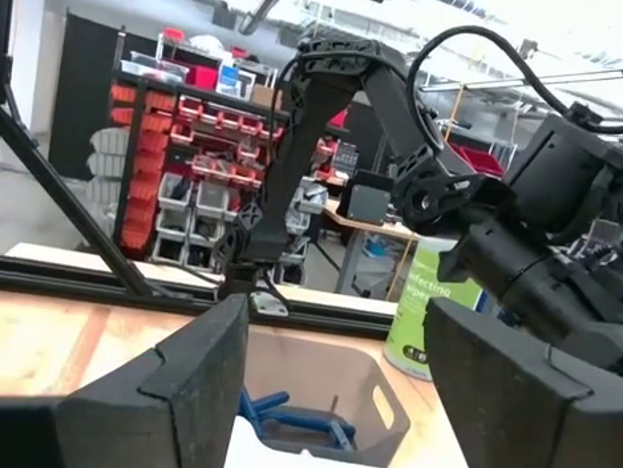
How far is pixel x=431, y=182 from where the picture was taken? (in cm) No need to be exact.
roughly 35 centimetres
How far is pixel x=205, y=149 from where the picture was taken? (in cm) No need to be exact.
roughly 234 centimetres
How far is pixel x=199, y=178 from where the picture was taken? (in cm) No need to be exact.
roughly 234 centimetres
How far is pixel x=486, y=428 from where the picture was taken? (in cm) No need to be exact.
roughly 8 centimetres
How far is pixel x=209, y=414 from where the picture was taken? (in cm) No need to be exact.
roughly 7 centimetres
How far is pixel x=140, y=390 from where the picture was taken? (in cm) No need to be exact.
roughly 6 centimetres
